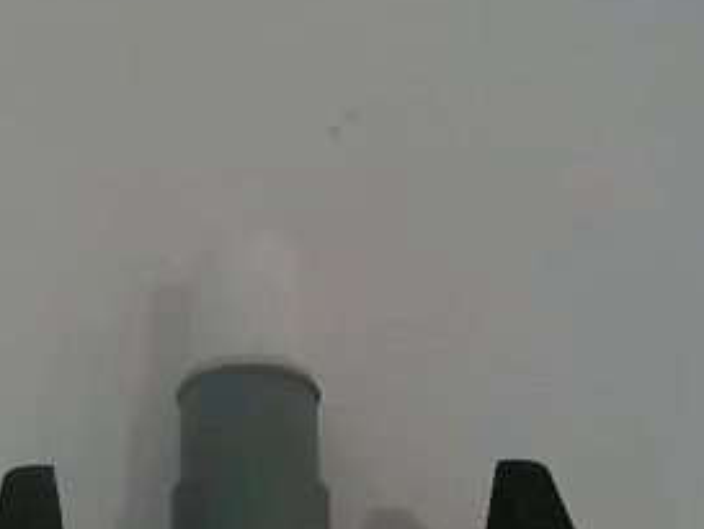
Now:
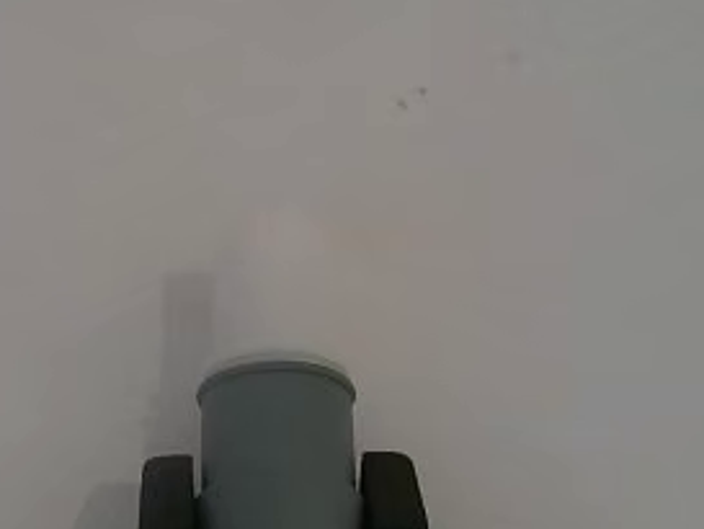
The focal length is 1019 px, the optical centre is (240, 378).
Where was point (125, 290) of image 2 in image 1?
[88, 308]
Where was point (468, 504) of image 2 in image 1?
[405, 486]
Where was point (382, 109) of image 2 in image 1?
[316, 134]
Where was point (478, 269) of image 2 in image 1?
[407, 276]
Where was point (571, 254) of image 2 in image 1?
[489, 259]
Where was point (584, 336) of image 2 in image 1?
[503, 332]
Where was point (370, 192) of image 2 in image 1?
[307, 210]
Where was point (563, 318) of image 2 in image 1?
[484, 317]
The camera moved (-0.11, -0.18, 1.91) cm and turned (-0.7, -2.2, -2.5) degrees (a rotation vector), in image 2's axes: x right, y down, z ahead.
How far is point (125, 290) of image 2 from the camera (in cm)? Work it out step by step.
Same point in image 1: (88, 308)
Lens distortion: small
Without the rotation = (88, 308) rotated by (0.7, 2.2, 2.5) degrees = (131, 290)
Shift in x = 131 - 125 = 6 px, too small to triangulate
Depth ~ 19.3 cm
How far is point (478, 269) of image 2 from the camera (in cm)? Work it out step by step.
Same point in image 1: (407, 276)
Lens distortion: small
Without the rotation = (407, 276) rotated by (0.7, 2.2, 2.5) degrees = (452, 271)
Shift in x = 452 - 478 = -26 px
Pixels from centre = 452 - 240 = 212 px
Depth = (focal length * move right - pixels from centre * move ahead) / shift = (1019 * (-0.11) - 212 * 1.91) / (-26) = (-112.09 - 404.92) / (-26) = -517.01 / (-26) = 19.9 cm
